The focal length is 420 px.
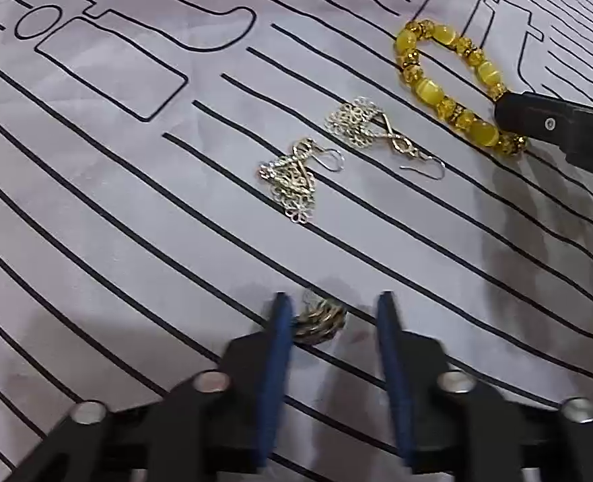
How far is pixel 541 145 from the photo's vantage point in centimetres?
17.9

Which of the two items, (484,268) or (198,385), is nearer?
(198,385)

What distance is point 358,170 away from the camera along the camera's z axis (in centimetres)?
15.6

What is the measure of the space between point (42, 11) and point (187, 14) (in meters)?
0.080

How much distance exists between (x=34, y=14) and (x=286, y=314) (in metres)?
0.189

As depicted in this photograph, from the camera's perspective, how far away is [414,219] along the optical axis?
15.3 cm

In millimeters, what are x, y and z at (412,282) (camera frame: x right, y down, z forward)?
(41, 15, 144)

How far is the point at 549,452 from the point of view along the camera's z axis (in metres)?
0.063

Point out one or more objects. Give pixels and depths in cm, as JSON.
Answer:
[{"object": "small dark trinket", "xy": [323, 320], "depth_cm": 12.9}]

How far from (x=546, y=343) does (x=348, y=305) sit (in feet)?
0.281

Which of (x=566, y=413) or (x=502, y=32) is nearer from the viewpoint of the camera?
(x=566, y=413)

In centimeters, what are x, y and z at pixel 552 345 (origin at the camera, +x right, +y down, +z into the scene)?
(10.3, 4.5, 14.2)

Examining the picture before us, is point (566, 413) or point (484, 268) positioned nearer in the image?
point (566, 413)

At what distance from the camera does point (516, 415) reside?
6.5cm

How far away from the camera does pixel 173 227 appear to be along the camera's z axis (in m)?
0.136

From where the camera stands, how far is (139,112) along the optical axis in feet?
0.483

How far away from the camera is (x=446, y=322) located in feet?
0.460
